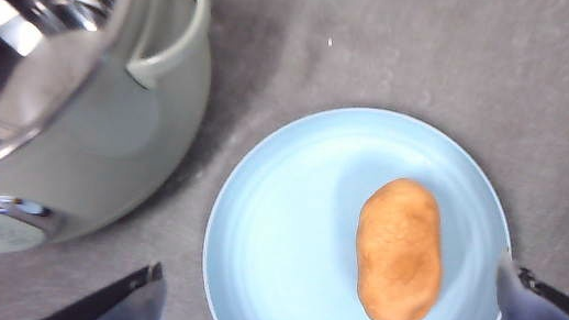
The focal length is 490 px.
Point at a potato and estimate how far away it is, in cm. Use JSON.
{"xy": [399, 263], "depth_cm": 28.4}
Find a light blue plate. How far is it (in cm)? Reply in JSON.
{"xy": [279, 252], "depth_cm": 34.9}
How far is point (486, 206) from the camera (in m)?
0.33
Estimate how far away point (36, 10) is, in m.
0.40
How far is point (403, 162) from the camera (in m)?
0.36
